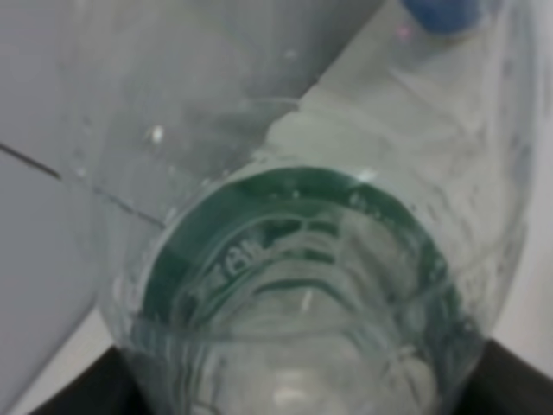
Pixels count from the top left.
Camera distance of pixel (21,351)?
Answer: 0.421 m.
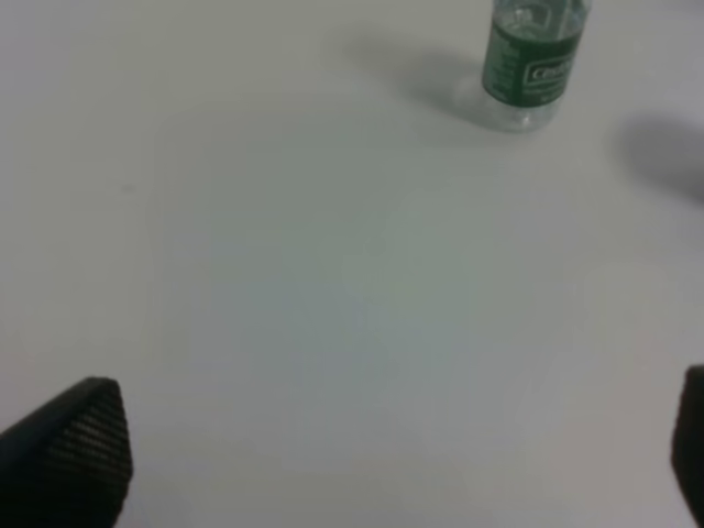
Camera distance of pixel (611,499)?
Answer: 0.317 m.
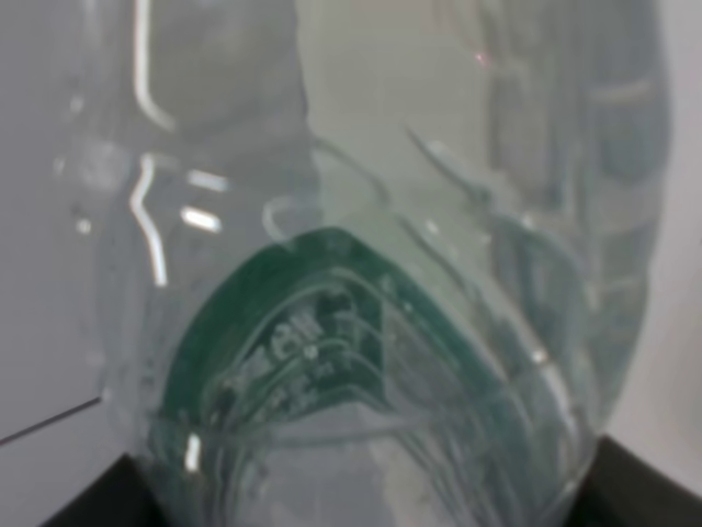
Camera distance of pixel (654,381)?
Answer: 0.296 m.
